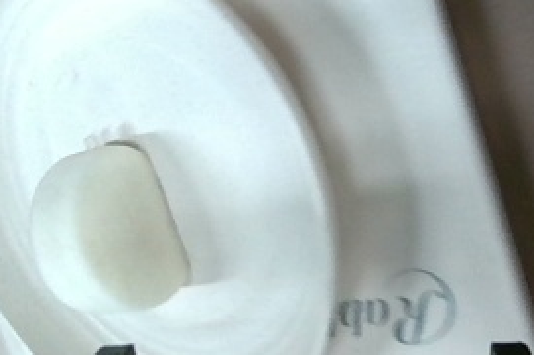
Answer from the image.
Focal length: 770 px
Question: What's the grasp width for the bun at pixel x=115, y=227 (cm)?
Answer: 5.2

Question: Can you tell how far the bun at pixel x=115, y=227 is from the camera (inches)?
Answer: 11.2

